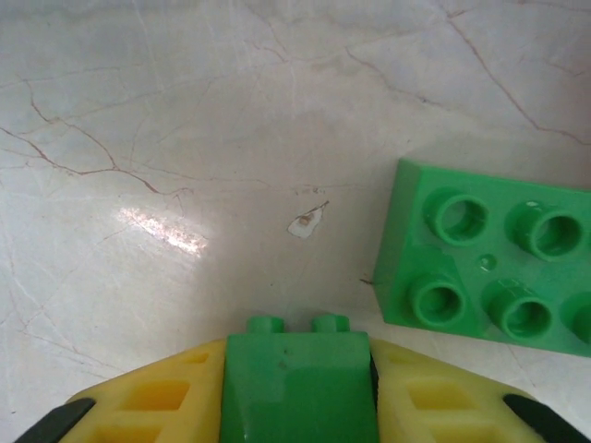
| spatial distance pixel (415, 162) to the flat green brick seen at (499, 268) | 0.025 m |
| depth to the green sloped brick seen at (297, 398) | 0.076 m |
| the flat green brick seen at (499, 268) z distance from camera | 0.066 m |
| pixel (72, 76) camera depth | 0.083 m |
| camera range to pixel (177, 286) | 0.095 m |
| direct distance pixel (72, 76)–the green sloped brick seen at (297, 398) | 0.088 m |
